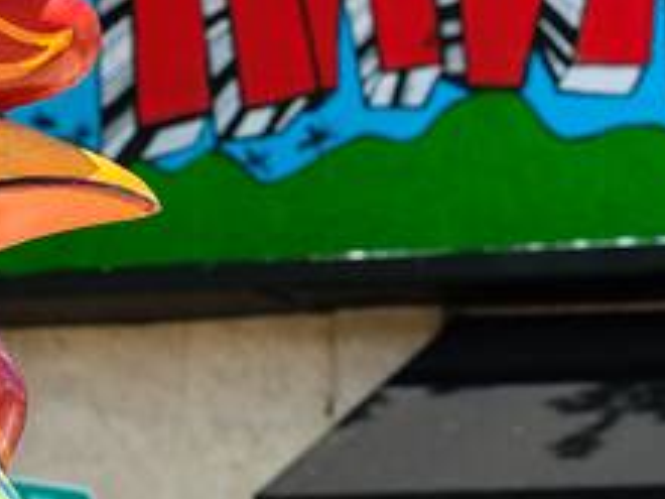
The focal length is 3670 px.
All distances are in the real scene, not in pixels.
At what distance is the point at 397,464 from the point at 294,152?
132 centimetres

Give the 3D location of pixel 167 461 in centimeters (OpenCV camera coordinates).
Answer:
(-51, 65, 1130)

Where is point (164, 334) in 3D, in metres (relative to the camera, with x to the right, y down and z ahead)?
(-0.52, 0.26, 11.36)

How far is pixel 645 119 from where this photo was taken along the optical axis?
10656mm

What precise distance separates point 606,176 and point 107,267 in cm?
157

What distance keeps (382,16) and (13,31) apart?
6.96 metres

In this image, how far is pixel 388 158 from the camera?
1089cm

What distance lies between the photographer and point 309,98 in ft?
36.0

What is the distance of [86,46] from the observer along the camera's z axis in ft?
13.3

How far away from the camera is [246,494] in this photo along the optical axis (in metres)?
11.2

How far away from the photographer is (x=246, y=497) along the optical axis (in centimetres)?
1119

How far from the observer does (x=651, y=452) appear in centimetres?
977

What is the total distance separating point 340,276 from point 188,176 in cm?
60

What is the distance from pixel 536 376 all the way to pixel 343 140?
1.00m

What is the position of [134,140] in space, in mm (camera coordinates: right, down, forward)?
(-603, -332, 11165)

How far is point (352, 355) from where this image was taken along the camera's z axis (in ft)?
36.6

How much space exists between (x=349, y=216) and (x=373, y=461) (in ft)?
3.43

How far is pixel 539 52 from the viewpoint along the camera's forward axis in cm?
1076
